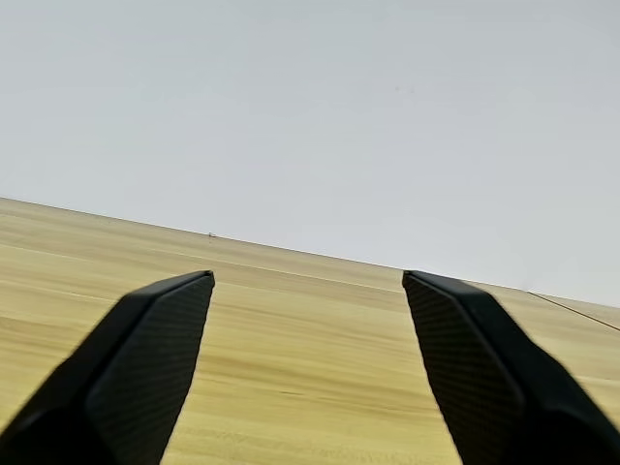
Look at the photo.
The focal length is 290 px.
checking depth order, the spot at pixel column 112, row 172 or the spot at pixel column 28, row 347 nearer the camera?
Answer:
spot at pixel column 28, row 347
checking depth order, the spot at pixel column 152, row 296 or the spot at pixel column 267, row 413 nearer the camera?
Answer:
spot at pixel column 152, row 296
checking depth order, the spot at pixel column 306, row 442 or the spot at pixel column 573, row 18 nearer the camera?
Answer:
spot at pixel column 306, row 442
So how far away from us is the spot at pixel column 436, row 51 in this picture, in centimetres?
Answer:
59
